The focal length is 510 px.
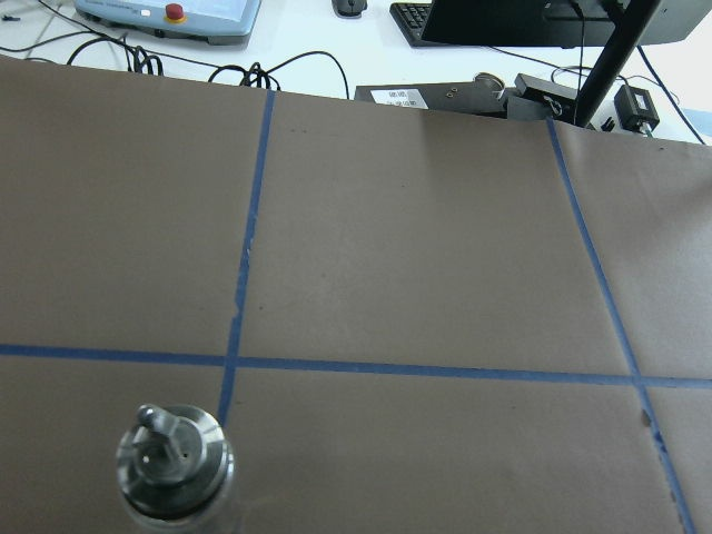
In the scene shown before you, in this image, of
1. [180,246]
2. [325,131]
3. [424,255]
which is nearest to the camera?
[180,246]

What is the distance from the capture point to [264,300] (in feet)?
1.641

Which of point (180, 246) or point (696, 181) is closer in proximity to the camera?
point (180, 246)

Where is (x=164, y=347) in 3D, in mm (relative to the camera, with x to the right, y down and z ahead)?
(-171, 73, 455)

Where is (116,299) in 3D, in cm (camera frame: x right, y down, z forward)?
(-22.2, 3.2, 47.3)

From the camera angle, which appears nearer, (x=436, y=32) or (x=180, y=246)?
(x=180, y=246)

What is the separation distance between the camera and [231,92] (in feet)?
2.208

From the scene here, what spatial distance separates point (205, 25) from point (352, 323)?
2.141 feet

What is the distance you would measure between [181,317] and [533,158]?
50.0 centimetres

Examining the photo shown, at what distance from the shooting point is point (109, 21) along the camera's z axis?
86.0 cm

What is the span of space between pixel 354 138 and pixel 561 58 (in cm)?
66.1

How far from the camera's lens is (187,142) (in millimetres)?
606

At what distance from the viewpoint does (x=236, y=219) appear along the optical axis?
1.811 feet

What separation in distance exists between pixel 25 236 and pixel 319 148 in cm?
33.1

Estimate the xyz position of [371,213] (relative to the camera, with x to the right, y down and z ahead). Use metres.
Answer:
(0.016, -0.060, 0.591)

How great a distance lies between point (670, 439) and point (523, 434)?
0.149 meters

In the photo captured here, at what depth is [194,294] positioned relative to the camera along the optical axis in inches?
19.33

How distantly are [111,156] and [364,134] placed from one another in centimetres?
30.3

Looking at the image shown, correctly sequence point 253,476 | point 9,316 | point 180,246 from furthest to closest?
point 180,246 → point 9,316 → point 253,476

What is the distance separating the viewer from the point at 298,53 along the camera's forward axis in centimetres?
92.8

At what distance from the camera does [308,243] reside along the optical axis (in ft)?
1.807

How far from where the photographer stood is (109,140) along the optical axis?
587 millimetres

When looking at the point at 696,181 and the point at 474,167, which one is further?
the point at 696,181
